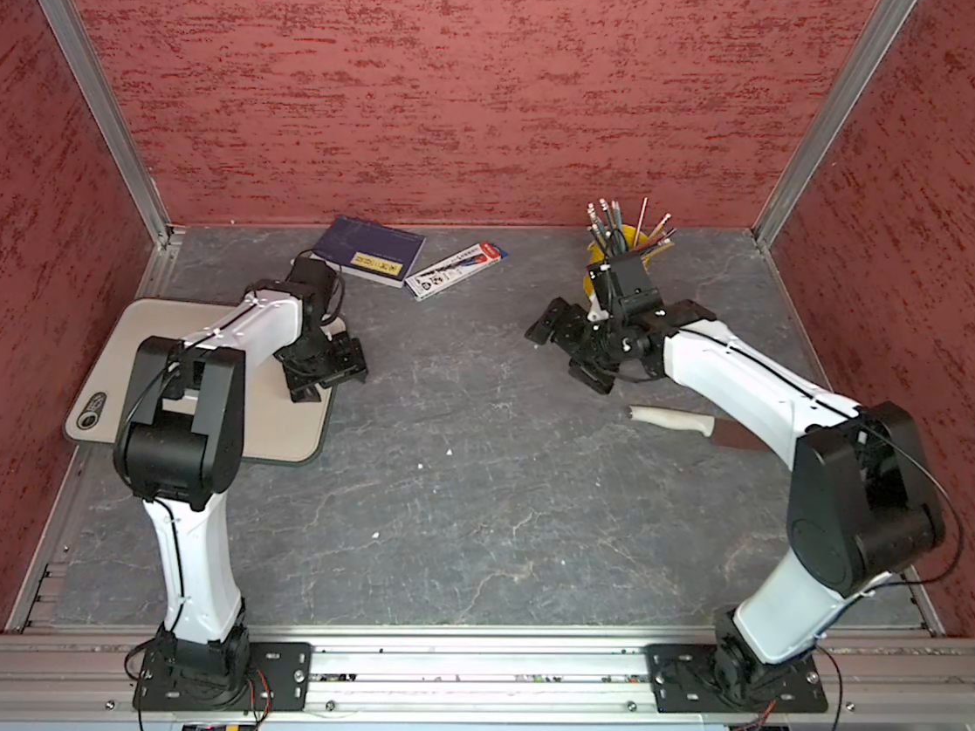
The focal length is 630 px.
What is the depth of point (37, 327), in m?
0.892
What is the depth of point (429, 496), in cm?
90.2
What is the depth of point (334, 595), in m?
0.818
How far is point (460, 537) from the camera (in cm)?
86.4
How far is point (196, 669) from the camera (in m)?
0.656
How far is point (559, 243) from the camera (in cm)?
122.1
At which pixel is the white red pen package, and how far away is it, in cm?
(470, 261), 116.2 cm
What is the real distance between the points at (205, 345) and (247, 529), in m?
0.417
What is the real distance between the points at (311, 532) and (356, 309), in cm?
38.8
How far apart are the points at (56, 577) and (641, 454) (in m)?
0.840
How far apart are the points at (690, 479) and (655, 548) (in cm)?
12.4
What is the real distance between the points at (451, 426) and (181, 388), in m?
0.482
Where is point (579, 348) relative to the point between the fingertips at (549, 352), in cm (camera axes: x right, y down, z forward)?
1.9, -1.7, -10.7
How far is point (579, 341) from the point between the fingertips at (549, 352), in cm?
11.3
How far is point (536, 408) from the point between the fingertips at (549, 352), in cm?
11.6
